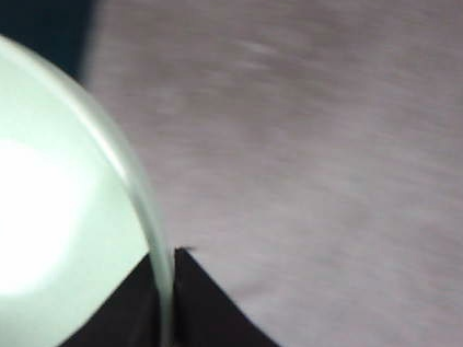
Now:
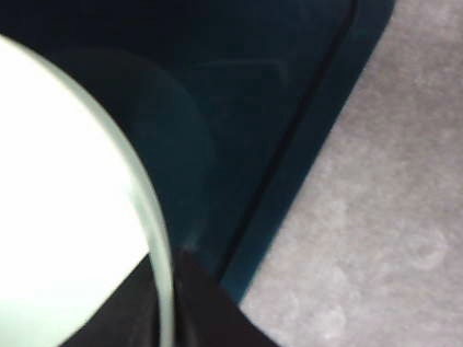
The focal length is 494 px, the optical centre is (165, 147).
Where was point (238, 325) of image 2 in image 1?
on the gripper
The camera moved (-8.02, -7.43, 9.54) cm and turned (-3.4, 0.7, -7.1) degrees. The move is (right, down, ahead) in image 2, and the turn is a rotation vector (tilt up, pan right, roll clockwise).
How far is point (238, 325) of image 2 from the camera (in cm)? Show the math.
Match in image 1: it moves with the camera, so can't triangulate
Depth: about 8.7 cm
